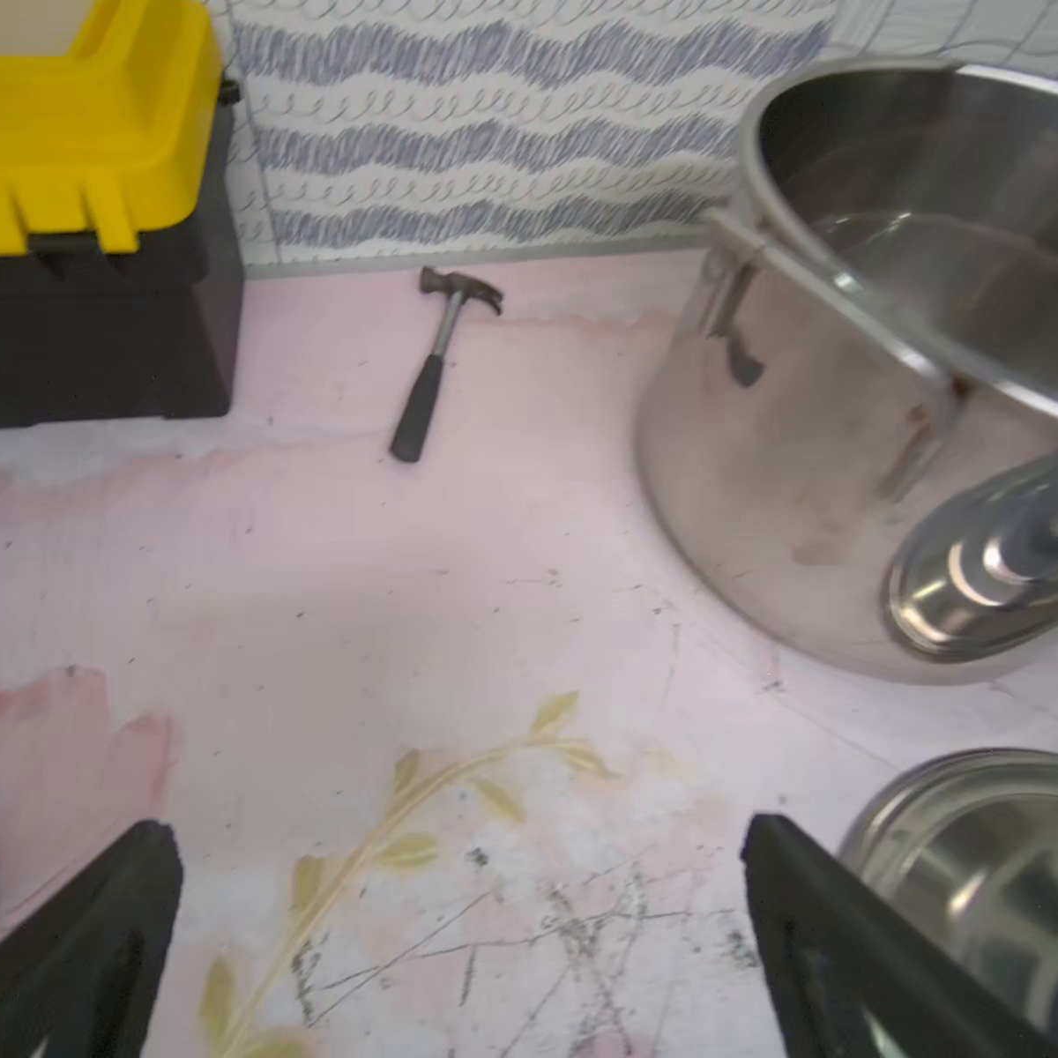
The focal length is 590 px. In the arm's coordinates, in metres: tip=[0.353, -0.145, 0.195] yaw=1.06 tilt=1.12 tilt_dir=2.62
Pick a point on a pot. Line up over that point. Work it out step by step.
Pot: pixel (979, 416)
Spot straight below the gripper: (445, 939)
Error right in the image ≈ 0.155 m
Error up in the image ≈ 0.111 m
Image right, in the arm's axes = (cos(yaw), sin(yaw)) = (cos(1.06), sin(1.06)) = (0.489, 0.872)
Image up, in the arm's axes = (-sin(yaw), cos(yaw)) = (-0.872, 0.489)
Move = error right * image right + error up * image up = 0.155 * (0.489, 0.872) + 0.111 * (-0.872, 0.489) = (-0.021, 0.189) m
Target = tip + move = (0.353, -0.145) + (-0.021, 0.189) = (0.332, 0.044) m
Length of the move = sqrt((-0.021)^2 + 0.189^2) = 0.190 m
Lined up before moving (within 0.02 m)? 0.190 >= 0.02, so no
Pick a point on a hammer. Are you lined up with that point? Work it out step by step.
Hammer: pixel (456, 284)
Spot straight below the gripper: (445, 939)
Error right in the image ≈ 0.001 m
Error up in the image ≈ 0.372 m
Image right, in the arm's axes = (cos(yaw), sin(yaw)) = (cos(1.06), sin(1.06)) = (0.489, 0.872)
Image up, in the arm's axes = (-sin(yaw), cos(yaw)) = (-0.872, 0.489)
Move = error right * image right + error up * image up = 0.001 * (0.489, 0.872) + 0.372 * (-0.872, 0.489) = (-0.324, 0.183) m
Target = tip + move = (0.353, -0.145) + (-0.324, 0.183) = (0.029, 0.038) m
Length of the move = sqrt((-0.324)^2 + 0.183^2) = 0.372 m
Lined up (within 0.02 m)? 0.372 >= 0.02, so no
